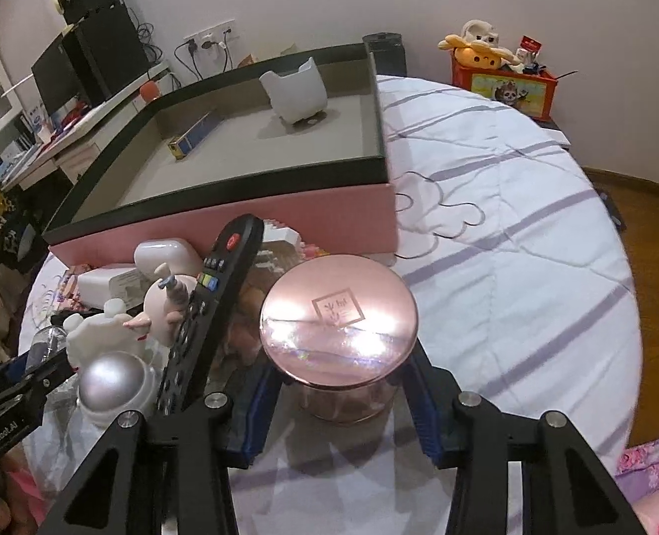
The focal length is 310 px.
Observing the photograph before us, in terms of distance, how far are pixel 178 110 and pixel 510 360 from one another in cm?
41.2

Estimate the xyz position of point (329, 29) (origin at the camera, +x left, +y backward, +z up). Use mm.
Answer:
(7, -834, 833)

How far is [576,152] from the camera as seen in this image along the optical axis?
963 millimetres

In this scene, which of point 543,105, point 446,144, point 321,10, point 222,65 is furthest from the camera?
point 222,65

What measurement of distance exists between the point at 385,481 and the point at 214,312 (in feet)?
0.298

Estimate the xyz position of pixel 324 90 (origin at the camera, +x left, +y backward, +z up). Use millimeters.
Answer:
(6, -250, 164)

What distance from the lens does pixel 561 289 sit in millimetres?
125

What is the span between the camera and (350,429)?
112 millimetres

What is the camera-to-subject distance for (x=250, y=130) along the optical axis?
0.280 metres

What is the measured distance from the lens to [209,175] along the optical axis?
0.798ft

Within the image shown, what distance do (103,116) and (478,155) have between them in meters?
1.121

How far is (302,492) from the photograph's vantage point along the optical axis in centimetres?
9.9

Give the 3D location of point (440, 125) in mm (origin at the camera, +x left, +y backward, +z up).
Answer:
(-92, -223, 118)

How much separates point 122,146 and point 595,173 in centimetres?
169.1

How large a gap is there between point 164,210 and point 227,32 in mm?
1160

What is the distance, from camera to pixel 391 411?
114mm

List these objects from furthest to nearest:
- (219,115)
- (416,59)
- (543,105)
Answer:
(416,59) → (543,105) → (219,115)

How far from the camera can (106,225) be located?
157mm

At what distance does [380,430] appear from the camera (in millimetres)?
110

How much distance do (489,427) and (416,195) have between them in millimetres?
149

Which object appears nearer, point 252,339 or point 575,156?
point 252,339

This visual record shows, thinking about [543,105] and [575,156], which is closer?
[543,105]

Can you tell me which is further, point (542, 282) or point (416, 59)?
point (416, 59)
